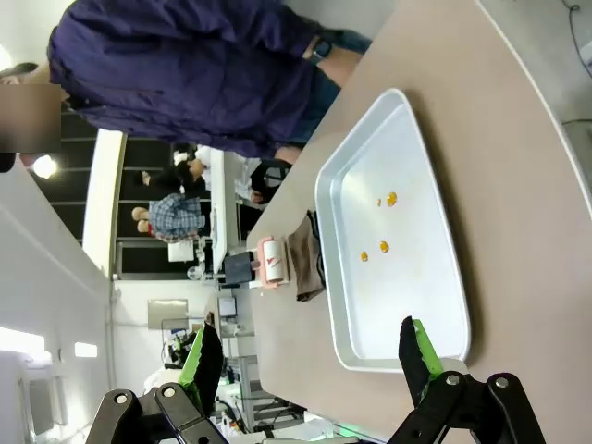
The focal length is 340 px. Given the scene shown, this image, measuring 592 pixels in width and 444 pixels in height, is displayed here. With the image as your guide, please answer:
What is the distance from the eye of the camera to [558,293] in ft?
0.723

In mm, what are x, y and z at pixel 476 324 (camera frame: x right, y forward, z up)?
(188, 308, -99)

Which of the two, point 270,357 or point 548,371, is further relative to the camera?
point 270,357

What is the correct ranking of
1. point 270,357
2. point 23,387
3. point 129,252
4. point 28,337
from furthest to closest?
point 129,252, point 28,337, point 23,387, point 270,357

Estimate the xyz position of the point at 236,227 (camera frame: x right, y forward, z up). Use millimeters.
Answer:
(-377, 2119, 14)

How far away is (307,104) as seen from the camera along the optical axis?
2.529ft

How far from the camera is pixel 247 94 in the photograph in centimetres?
71.1

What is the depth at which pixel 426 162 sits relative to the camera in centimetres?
35.8

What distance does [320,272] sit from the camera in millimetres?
644

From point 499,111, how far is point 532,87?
4.5cm

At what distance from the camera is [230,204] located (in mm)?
2134

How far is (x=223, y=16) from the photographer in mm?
573

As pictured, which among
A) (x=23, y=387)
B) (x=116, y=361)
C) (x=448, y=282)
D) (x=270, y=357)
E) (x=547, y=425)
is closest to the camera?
(x=547, y=425)

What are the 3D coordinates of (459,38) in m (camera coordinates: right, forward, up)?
(0.187, 0.312, 0.218)

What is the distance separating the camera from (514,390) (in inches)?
3.09

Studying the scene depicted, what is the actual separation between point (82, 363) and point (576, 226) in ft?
15.513

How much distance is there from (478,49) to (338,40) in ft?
1.605

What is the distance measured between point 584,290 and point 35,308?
11.846 ft

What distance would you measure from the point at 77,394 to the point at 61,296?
3.928 ft

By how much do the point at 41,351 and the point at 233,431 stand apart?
6.513 feet

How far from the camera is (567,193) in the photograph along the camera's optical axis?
0.213 m
